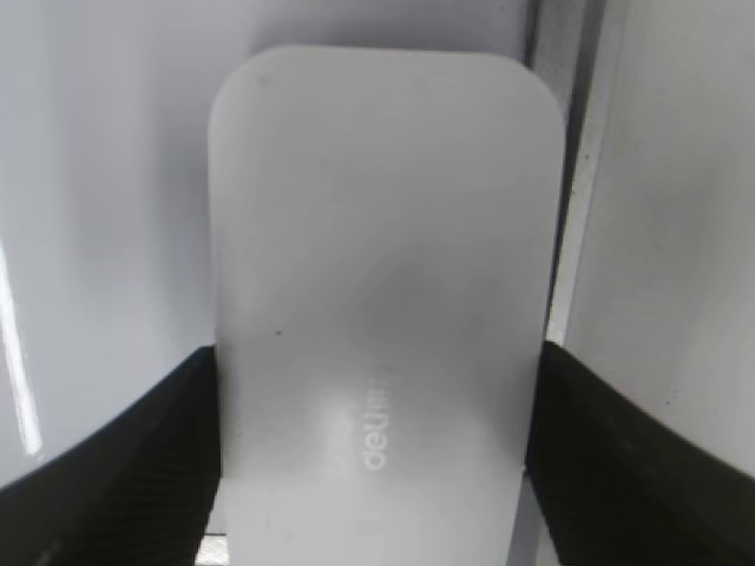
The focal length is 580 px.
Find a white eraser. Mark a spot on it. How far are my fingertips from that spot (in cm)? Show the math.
Where the fingertips would meet: at (374, 382), depth ≈ 12.1 cm
White eraser: at (383, 236), depth ≈ 10.1 cm
Forward = object depth − fingertip depth = 10.1 − 12.1 = -2.0 cm
Right of the fingertips ≈ 0.2 cm
Down from the fingertips ≈ -3.0 cm
Straight-line distance = √(forward² + right² + down²) = √((-2.0)² + 0.2² + (-3.0)²) = 3.6 cm
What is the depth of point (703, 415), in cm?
16.1
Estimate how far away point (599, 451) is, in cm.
8.6
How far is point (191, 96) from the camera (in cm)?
12.4
